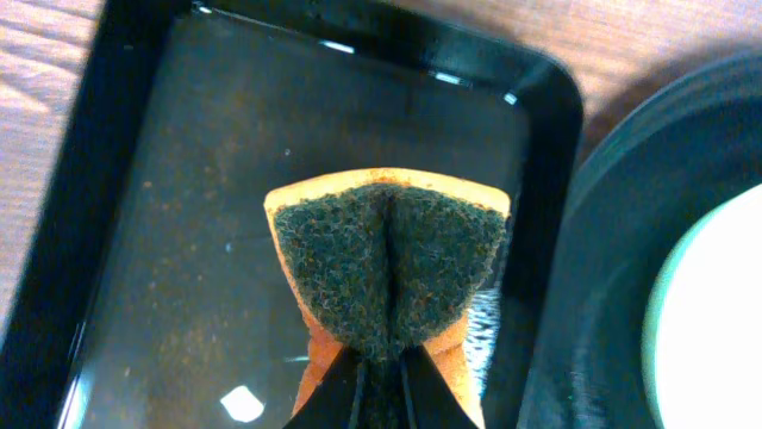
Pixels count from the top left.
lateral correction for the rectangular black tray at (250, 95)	left
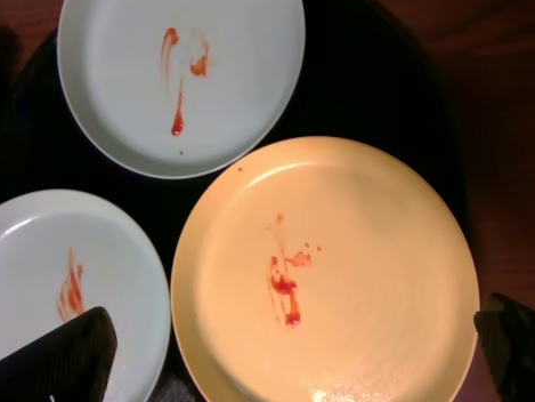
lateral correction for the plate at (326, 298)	right
